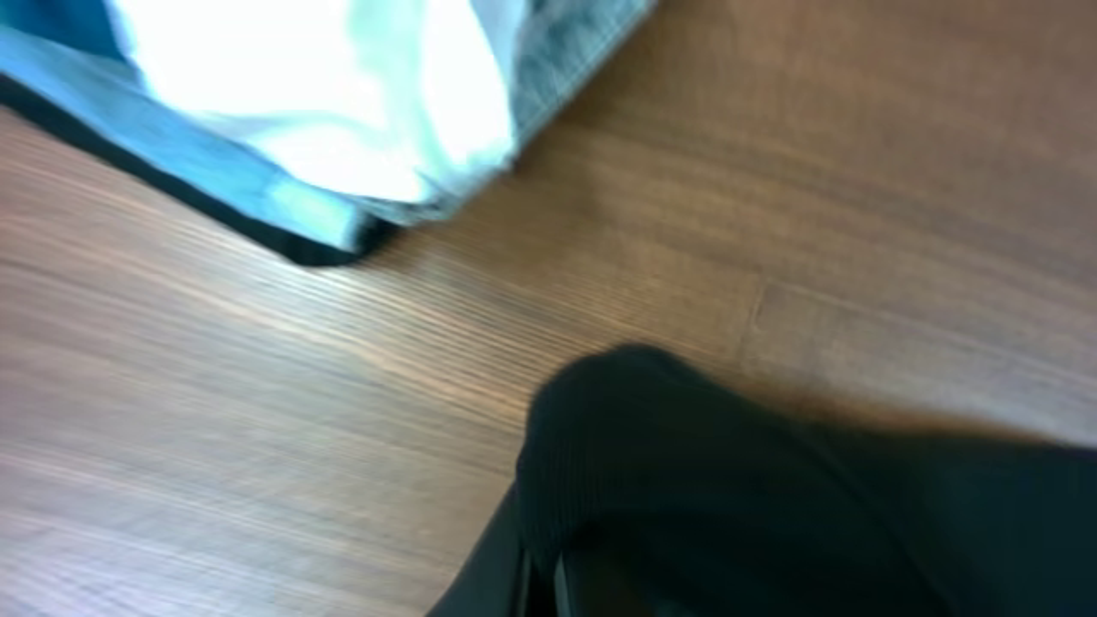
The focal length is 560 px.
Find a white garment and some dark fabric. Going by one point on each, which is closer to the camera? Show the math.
White garment: at (355, 86), depth ≈ 12.2 cm
Dark fabric: at (767, 515), depth ≈ 25.0 cm
Depths: 12.2 < 25.0
Answer: white garment
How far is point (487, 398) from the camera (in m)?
0.246
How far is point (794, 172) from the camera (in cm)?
26.0
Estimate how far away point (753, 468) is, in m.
0.250
